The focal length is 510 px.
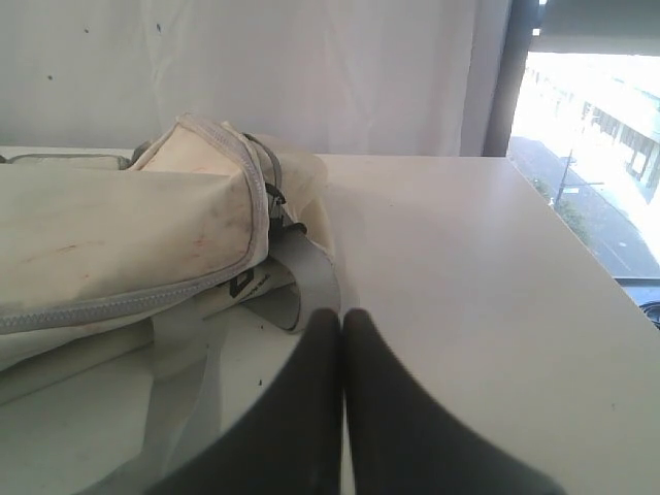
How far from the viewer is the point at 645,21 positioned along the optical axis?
777 mm

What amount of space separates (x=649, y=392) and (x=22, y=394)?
42.7 centimetres

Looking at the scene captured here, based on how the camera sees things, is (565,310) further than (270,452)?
Yes

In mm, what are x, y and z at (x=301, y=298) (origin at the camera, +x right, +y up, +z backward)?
(-21, -57, -398)

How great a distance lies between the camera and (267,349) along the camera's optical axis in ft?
1.256

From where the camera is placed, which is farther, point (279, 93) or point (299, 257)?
point (279, 93)

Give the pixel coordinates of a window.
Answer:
(592,133)

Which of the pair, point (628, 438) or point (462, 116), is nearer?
point (628, 438)

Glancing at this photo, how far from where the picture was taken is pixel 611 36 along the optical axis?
0.793 meters

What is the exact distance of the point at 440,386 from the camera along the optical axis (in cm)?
35.9

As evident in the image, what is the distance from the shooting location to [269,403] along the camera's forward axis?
8.0 cm

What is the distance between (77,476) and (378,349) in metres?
0.267

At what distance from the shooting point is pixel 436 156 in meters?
0.766

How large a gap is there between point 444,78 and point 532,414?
484 millimetres

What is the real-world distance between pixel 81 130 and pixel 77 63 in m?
0.099

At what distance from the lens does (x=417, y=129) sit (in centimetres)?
73.9

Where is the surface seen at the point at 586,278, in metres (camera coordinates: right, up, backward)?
(0.245, -0.051, -0.488)

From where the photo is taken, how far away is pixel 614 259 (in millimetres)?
1385
